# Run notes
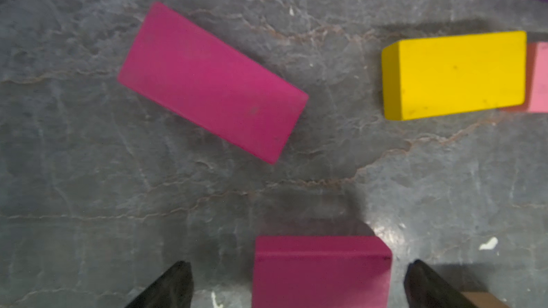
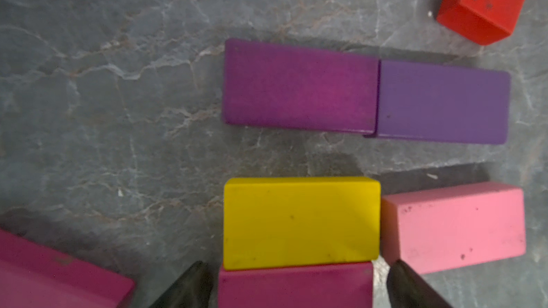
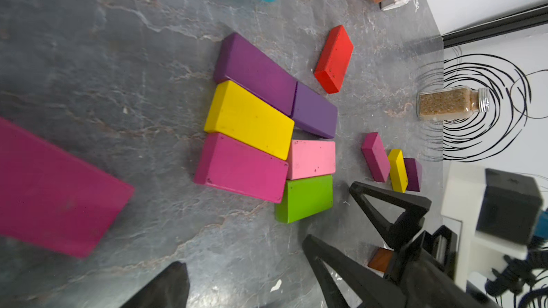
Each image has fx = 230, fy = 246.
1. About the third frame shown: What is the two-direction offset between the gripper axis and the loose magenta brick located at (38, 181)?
left: 3.5 in, up: 1.6 in
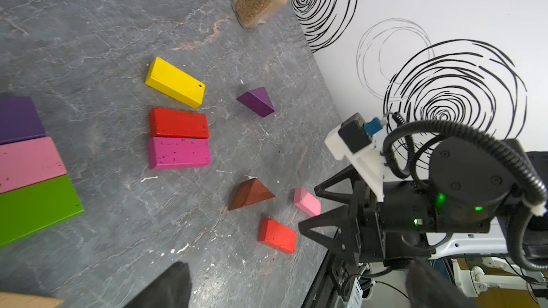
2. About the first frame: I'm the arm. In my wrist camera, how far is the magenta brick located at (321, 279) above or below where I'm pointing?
down: 0.2 in
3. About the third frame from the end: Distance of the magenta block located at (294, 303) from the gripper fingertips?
0.4 in
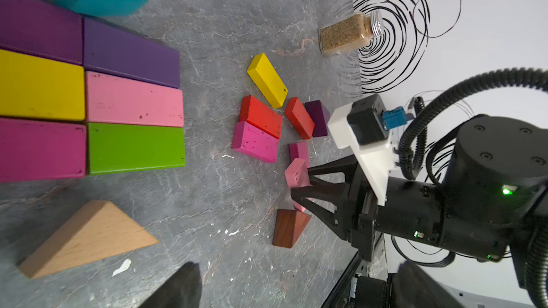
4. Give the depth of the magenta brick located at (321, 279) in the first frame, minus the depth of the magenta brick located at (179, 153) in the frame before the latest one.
-5.9 in
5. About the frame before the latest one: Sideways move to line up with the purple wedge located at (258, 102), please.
left: 2.4 in
